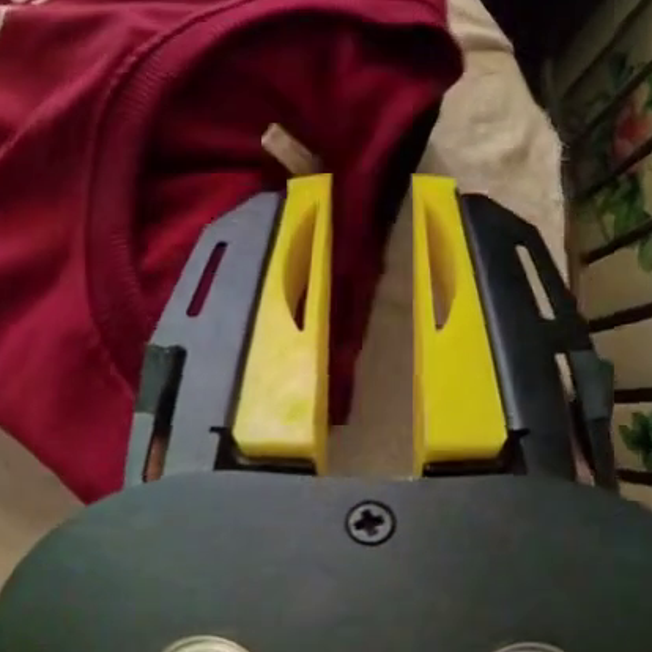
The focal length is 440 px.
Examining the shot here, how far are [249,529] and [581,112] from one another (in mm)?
887

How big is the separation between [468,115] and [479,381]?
0.236m

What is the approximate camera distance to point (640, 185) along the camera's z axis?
0.533 m

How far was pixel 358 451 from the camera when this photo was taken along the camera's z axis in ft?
0.731

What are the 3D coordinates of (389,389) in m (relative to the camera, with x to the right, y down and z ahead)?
(0.032, 0.033, 0.227)

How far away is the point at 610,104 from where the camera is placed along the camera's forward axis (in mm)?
583

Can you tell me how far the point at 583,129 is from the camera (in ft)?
2.207

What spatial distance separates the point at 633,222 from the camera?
552mm

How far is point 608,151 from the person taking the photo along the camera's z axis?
23.76 inches

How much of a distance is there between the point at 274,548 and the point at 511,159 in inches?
10.44

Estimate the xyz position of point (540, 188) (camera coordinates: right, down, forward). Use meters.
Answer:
(0.137, -0.081, 0.248)

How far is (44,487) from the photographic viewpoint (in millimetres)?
205

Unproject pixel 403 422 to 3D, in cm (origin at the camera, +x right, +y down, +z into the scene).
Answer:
(3.8, 5.0, 22.6)

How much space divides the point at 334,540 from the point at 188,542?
0.018 meters

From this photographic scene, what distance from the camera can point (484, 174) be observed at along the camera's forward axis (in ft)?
0.806

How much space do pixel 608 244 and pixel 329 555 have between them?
74.0cm

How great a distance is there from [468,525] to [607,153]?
779mm

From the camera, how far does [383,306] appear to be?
23.0 centimetres
